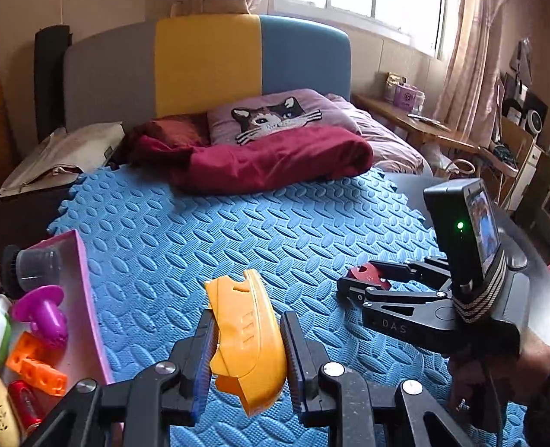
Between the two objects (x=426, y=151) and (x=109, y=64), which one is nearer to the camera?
(x=109, y=64)

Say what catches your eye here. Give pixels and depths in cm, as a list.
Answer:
- dark cup (29, 265): 17.0 cm
- orange block (33, 365): 11.7 cm
- pink tray (88, 292): 18.1 cm
- blue foam mat (184, 226): 30.1 cm
- red blanket (271, 162): 38.6 cm

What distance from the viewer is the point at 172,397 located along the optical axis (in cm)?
6.2

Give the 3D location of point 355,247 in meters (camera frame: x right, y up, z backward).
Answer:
(0.099, -0.027, -0.312)

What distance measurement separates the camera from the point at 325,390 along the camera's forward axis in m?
0.071

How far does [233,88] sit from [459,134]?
122.2cm

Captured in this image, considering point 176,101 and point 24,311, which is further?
point 176,101

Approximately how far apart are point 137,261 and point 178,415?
22.8 centimetres

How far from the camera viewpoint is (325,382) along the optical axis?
0.235ft

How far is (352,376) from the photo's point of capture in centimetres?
7.1

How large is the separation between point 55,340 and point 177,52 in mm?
932

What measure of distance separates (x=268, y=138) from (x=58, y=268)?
39.7 cm

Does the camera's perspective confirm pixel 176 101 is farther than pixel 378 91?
No

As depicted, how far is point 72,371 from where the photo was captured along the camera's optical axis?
0.143 meters

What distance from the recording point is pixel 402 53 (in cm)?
118.8

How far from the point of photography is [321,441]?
5.56 inches

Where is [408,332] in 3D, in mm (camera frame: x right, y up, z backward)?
(91, -70, -151)

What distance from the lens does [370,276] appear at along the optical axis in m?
0.255
